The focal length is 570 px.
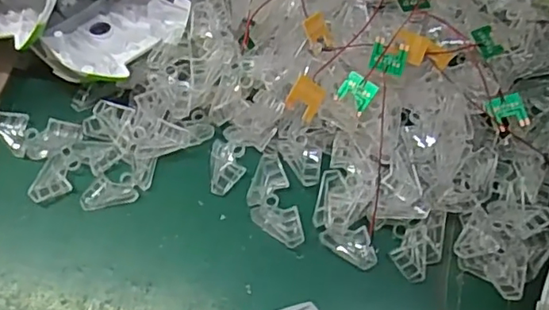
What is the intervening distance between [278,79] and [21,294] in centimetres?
22.0

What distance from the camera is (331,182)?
387 mm

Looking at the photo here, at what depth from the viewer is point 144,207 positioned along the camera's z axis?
39.3 centimetres

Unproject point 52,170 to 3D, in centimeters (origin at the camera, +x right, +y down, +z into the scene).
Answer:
(-15.4, 1.1, 39.6)

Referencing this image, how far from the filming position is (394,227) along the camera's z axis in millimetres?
384

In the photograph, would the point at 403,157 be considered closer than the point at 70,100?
Yes

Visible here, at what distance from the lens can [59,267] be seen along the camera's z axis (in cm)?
37.2

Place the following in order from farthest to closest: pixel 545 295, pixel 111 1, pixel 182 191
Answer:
pixel 111 1 > pixel 182 191 > pixel 545 295

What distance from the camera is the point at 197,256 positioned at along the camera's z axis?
1.242ft

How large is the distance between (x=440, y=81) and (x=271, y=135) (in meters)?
0.12

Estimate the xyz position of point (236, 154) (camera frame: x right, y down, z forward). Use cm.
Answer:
(-2.7, 0.0, 40.6)

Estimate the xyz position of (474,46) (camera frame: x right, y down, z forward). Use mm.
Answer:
(146, -80, 419)

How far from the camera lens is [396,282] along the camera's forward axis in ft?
1.23

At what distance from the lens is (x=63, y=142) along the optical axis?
0.41 m

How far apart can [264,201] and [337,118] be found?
2.97 inches

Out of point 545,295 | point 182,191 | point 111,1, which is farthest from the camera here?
point 111,1

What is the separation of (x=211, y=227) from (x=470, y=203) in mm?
176

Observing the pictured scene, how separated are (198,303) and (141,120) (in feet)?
0.44

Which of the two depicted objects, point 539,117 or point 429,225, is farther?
point 539,117

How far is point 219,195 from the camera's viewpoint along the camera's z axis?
39.7 cm

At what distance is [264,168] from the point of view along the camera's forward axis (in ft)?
1.32

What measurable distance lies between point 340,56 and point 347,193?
0.10 metres

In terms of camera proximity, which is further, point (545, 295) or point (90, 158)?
point (90, 158)
